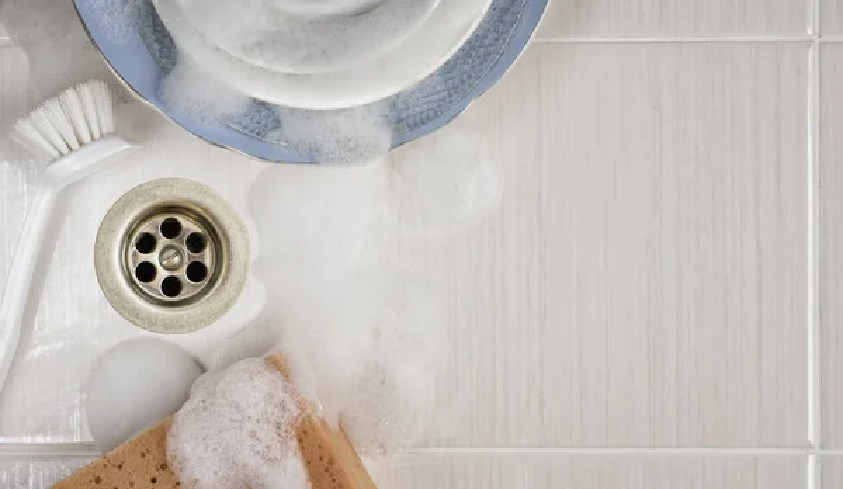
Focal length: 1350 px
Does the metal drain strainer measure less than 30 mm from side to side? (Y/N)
N.
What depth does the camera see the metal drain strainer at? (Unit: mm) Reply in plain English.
Depth: 663 mm.
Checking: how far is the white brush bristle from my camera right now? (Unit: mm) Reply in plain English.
Looks like 629 mm.
